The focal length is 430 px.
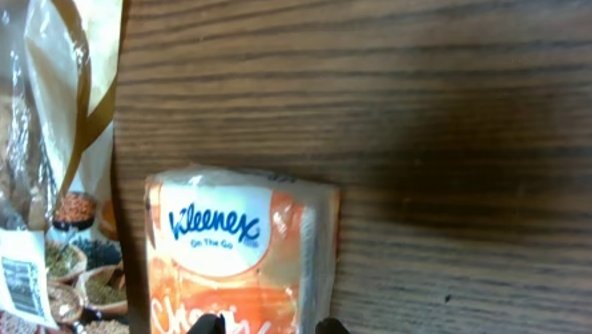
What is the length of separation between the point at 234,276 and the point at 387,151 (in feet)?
0.175

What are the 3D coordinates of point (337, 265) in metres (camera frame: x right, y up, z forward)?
(0.012, -0.030, 0.131)

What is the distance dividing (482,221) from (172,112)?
10.1 centimetres

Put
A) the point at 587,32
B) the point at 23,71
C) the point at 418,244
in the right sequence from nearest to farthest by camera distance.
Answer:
the point at 587,32, the point at 418,244, the point at 23,71

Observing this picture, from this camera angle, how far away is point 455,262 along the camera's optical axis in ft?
0.387

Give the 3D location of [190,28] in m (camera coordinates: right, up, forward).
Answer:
(-0.033, 0.044, 0.137)

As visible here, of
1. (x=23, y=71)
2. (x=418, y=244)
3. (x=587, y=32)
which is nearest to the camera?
(x=587, y=32)

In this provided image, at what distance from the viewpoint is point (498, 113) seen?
0.355ft

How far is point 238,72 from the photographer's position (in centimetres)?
13.3

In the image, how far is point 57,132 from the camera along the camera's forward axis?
142 millimetres

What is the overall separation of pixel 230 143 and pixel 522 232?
86mm

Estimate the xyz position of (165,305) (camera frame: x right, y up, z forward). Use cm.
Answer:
(-3.8, -4.1, 12.4)

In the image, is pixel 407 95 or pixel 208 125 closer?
pixel 407 95

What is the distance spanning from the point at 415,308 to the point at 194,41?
10.5cm

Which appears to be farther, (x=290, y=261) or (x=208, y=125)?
(x=208, y=125)

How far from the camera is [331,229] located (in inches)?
4.81

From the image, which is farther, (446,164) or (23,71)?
(23,71)

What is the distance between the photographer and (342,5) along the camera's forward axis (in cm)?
11.8

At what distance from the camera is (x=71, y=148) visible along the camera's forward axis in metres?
0.144

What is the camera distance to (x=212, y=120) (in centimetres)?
13.9

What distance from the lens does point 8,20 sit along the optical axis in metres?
0.139

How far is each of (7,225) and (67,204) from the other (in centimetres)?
2.1

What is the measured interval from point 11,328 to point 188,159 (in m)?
0.105
